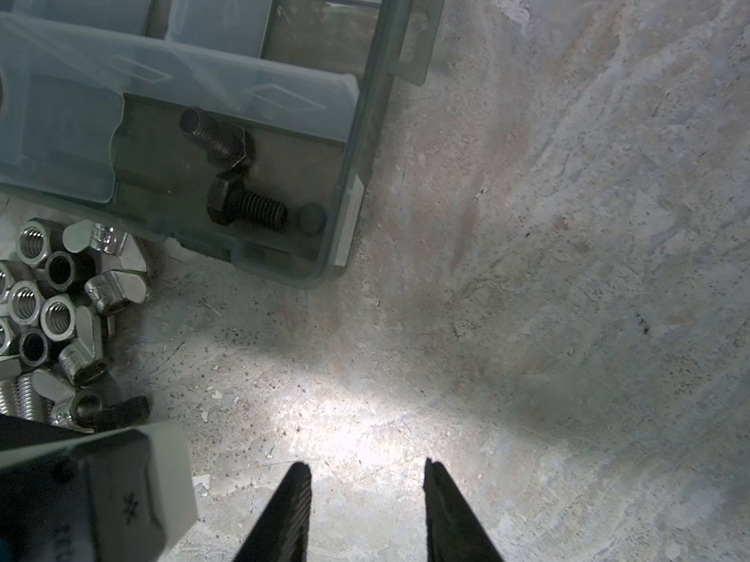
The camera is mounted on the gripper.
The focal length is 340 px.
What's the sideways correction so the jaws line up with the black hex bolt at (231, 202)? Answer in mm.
Left 59 millimeters
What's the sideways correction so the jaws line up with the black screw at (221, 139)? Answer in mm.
Left 62 millimeters
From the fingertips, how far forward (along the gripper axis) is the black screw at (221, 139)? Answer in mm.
106 millimeters
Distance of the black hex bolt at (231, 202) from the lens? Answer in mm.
159 millimeters
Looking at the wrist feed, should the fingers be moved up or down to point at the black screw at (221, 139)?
Up
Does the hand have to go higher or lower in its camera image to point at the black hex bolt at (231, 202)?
Up
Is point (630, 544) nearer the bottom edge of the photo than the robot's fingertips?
Yes
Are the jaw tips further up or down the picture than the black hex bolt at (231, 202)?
Down
